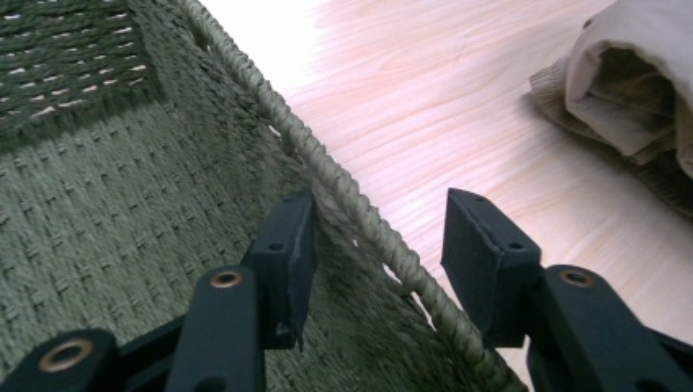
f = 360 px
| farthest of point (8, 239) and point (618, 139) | point (618, 139) |
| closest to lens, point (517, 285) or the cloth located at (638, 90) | point (517, 285) |
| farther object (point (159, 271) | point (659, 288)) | point (659, 288) |
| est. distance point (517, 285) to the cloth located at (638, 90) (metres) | 0.222 |
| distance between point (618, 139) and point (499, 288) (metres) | 0.219 |
